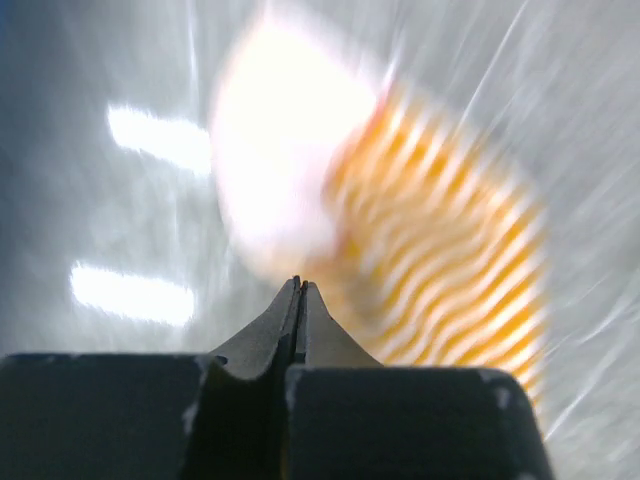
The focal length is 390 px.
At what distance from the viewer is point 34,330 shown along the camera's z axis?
0.833ft

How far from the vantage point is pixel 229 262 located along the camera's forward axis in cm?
26.7

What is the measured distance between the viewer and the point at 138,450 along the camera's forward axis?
1.15 inches

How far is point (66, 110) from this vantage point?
0.783 feet

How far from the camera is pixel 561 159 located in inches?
11.53

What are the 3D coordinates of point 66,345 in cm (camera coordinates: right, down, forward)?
(-16.8, 6.9, 25.8)

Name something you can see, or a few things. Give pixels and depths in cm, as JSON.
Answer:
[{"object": "towel", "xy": [440, 259], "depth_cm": 28.9}]

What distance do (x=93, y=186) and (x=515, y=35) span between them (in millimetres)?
305

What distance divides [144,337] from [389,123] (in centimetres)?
22.3

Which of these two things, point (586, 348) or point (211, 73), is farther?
point (586, 348)

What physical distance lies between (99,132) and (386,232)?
0.654 ft

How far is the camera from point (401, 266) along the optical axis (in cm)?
28.5

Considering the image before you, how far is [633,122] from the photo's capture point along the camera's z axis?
29.8cm

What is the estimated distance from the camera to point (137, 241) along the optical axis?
256 mm

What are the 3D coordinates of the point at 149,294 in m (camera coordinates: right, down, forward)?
(-0.113, 0.035, 0.261)

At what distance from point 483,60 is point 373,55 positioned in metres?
0.080

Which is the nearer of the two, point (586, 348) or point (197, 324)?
point (197, 324)
